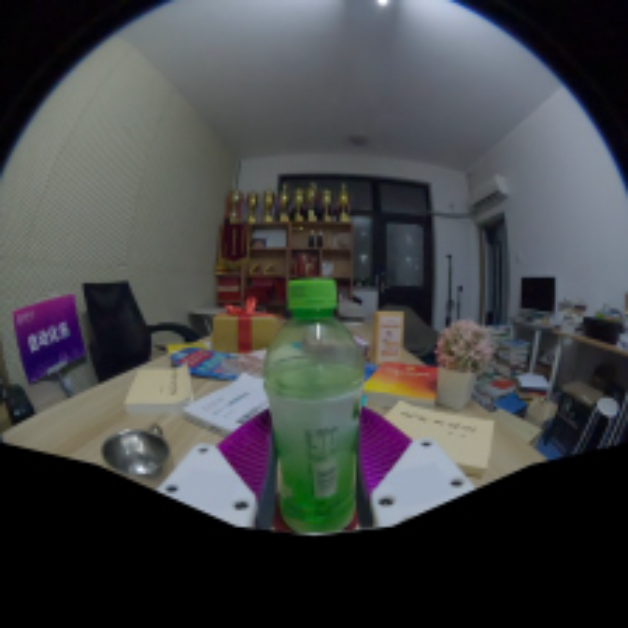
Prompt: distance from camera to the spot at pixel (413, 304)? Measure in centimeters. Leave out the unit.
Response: 328.1

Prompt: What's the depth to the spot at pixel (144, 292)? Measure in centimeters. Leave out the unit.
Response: 170.7

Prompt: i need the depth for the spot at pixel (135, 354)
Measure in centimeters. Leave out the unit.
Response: 119.7

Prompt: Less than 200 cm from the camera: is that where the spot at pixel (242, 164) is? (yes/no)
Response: no

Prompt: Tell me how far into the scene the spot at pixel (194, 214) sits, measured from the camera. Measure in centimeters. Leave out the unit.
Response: 234.3

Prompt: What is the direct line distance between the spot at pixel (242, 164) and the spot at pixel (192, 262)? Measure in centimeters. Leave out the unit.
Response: 191.7

